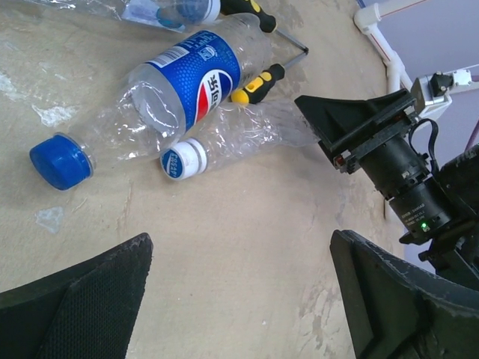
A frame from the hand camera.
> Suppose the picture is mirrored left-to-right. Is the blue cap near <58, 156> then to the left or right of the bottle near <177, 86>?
Right.
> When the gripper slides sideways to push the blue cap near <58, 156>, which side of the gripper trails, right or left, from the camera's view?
Right.
